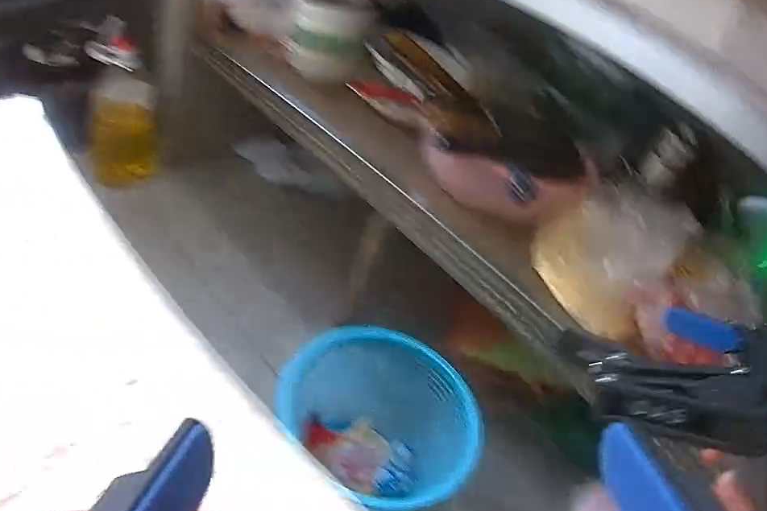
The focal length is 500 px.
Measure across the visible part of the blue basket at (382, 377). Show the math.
True size ~ 25.1 cm
Edges: (312, 340), (459, 488)
Size in the image = sqrt((459 - 312)**2 + (488 - 340)**2) = 209 px
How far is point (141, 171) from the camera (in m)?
1.015
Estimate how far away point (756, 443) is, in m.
0.132
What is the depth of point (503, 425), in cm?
86.1
